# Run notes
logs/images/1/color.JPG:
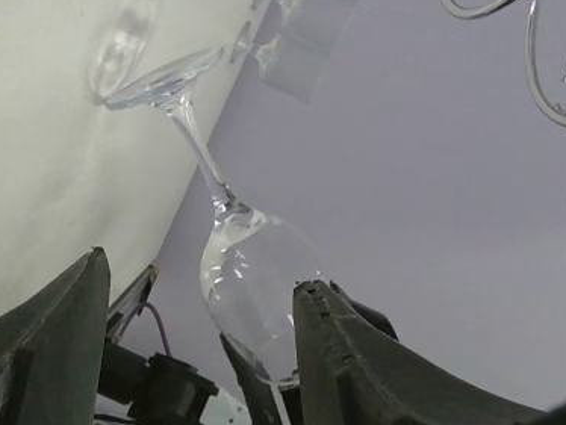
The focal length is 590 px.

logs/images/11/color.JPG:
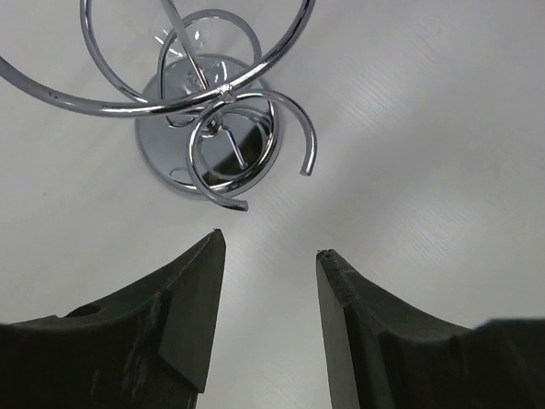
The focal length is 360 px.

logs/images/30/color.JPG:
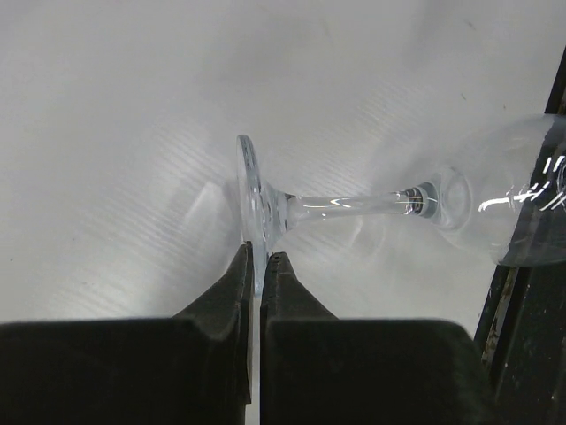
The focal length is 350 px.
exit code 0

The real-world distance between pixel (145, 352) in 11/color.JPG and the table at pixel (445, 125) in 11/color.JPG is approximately 0.381m.
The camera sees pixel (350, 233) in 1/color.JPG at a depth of 0.993m.
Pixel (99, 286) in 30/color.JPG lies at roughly 0.161m from the camera.
